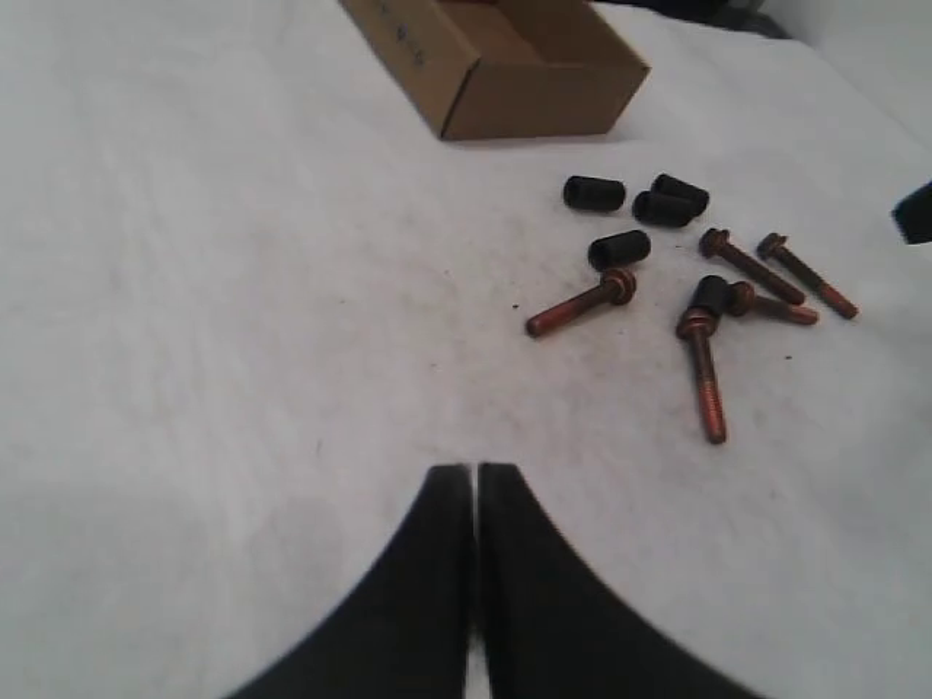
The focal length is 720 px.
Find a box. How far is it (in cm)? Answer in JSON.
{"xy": [497, 66], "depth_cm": 38.0}
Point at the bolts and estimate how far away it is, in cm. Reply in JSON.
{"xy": [583, 307], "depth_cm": 35.1}
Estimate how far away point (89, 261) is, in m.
0.261
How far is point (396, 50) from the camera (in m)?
0.418
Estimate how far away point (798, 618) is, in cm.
28.6
